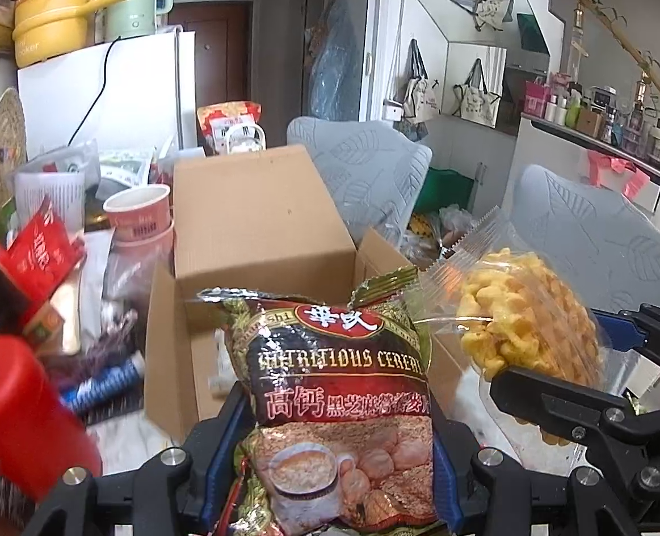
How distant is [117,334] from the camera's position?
322 mm

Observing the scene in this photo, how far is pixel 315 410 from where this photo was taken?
0.080 m

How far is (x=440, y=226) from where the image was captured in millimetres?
2026

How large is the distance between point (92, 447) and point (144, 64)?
882mm

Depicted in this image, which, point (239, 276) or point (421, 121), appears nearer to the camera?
point (239, 276)

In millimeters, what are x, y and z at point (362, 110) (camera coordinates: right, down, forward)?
(183, -899, 1842)

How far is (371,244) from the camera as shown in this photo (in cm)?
42.5

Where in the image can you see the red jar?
(23, 420)

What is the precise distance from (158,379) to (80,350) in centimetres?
17.9

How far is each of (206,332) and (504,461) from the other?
1.339 feet

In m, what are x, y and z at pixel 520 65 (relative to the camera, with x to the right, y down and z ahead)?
(1.414, -1.555, 2.007)

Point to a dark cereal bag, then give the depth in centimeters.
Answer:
[335,414], 8.1 centimeters

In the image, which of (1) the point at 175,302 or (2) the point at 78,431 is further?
(1) the point at 175,302

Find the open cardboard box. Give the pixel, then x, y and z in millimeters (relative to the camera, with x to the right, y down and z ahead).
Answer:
[244, 266], at (-101, -2, 407)

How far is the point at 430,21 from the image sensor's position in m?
1.719

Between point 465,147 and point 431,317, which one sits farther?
point 465,147

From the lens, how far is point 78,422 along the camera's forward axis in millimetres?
238

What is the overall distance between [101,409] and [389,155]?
26.09 inches

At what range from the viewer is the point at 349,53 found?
1816 millimetres

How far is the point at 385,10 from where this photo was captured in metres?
1.539
